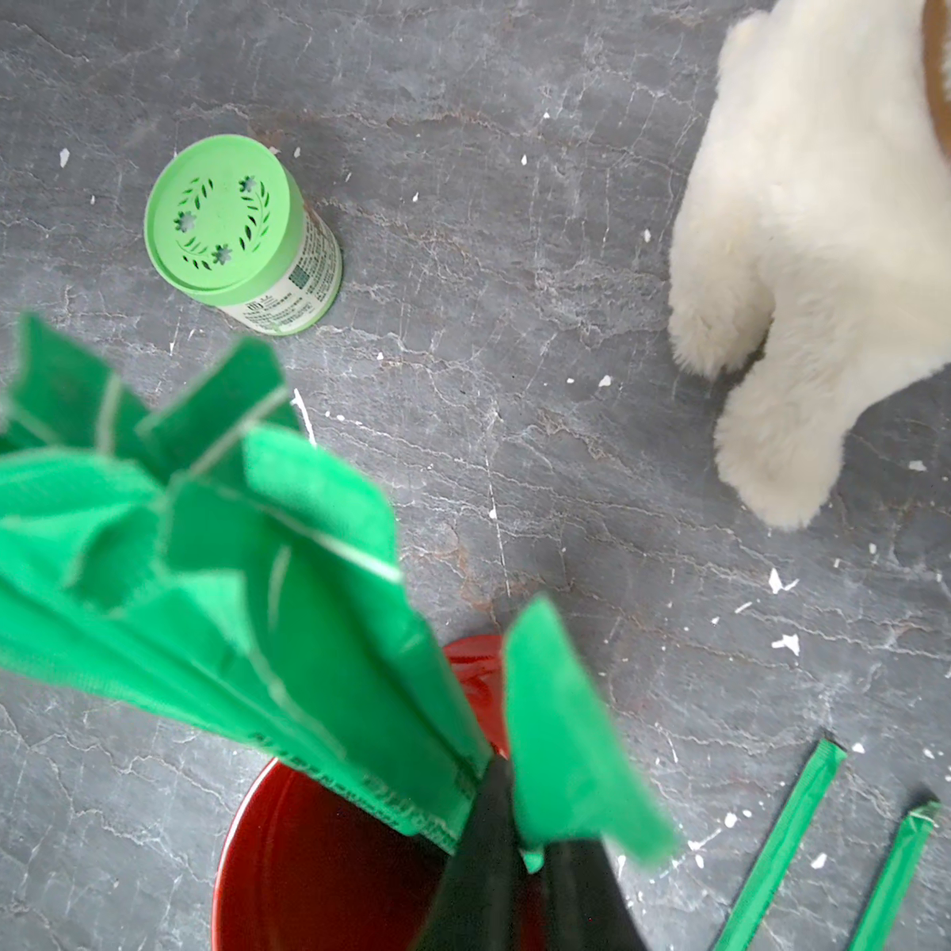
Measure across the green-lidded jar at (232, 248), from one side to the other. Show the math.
Actual span ≈ 6.3 cm
Opposite edges: (180, 290), (300, 195)
Apparent span = √((300 - 180)² + (290 - 195)²) = 153 px
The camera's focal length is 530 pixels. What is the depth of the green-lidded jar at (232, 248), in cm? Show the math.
Depth = focal length · actual span / apparent span = 530 · 6.3 / 153 = 21.8 cm
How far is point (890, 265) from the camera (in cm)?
14.2
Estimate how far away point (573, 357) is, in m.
0.250
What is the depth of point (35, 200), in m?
0.301
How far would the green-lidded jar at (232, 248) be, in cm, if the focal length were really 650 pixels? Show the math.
Depth = focal length · actual span / apparent span = 650 · 6.3 / 153 = 26.8 cm
